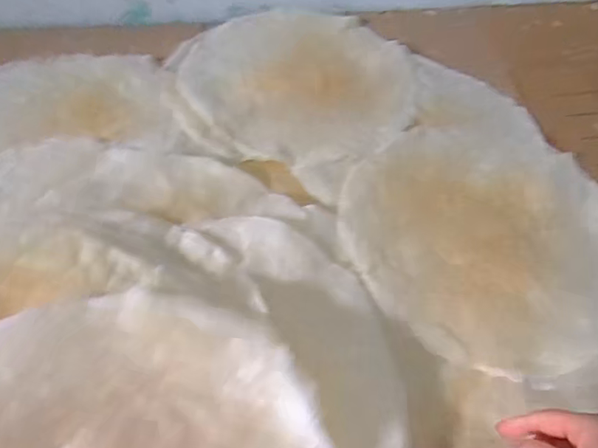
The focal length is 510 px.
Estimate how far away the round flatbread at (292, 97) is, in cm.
74.4
